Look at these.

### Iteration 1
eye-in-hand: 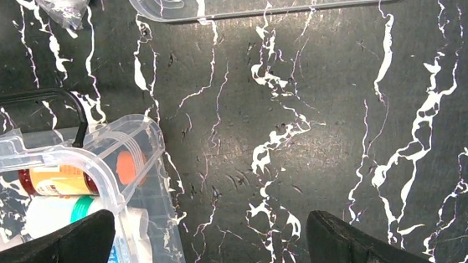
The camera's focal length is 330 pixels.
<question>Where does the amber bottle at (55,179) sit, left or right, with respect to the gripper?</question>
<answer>Left.</answer>
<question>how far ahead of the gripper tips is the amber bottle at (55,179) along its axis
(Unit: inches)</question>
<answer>Approx. 3.6 inches.</answer>

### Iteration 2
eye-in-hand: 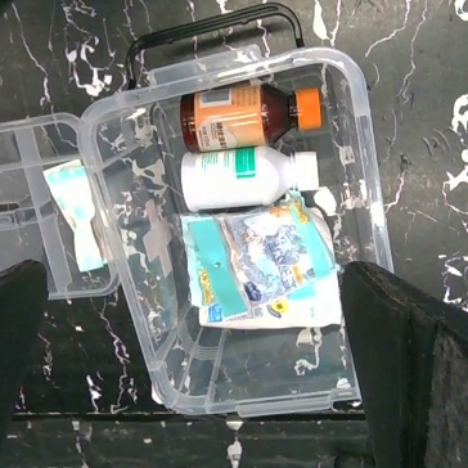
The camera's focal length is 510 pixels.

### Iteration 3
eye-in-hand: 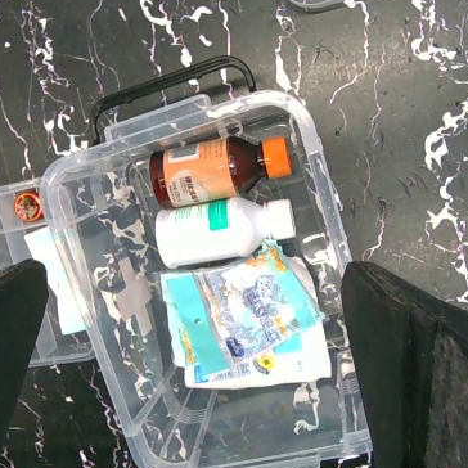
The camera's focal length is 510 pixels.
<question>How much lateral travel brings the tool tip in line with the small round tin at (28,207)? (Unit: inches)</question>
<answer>6.0 inches left.</answer>

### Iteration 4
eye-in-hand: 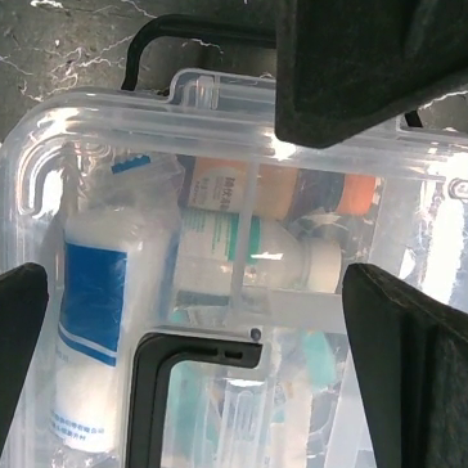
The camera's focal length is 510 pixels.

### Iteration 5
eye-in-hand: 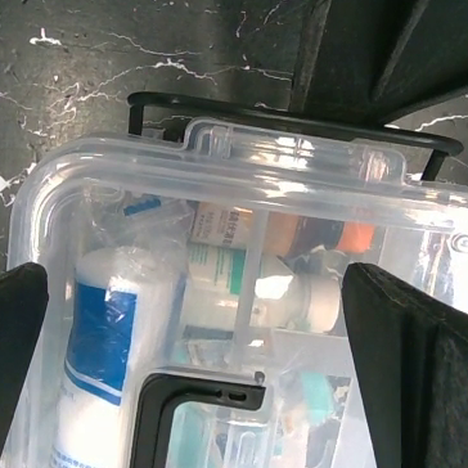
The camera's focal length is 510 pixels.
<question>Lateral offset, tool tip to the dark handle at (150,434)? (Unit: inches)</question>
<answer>0.6 inches left.</answer>
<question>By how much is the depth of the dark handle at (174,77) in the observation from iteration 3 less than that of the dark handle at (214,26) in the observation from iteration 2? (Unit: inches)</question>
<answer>2.6 inches.</answer>
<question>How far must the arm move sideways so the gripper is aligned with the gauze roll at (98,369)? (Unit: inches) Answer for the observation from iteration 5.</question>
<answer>1.2 inches left.</answer>
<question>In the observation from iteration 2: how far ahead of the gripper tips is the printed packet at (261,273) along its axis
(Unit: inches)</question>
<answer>Approx. 4.7 inches.</answer>
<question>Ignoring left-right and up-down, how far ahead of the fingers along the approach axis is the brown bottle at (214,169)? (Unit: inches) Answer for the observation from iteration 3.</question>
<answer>Approx. 6.6 inches.</answer>
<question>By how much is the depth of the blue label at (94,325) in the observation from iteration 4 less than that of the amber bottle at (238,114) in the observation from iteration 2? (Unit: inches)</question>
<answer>7.8 inches.</answer>
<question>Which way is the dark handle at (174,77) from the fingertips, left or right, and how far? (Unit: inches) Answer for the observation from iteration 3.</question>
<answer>0.7 inches left.</answer>
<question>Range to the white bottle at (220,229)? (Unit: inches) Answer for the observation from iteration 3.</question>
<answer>Approx. 14.3 inches.</answer>
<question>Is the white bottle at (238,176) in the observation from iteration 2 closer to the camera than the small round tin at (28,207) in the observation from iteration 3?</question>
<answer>Yes.</answer>
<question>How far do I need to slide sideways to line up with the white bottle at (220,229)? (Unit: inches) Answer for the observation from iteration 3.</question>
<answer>0.4 inches right.</answer>
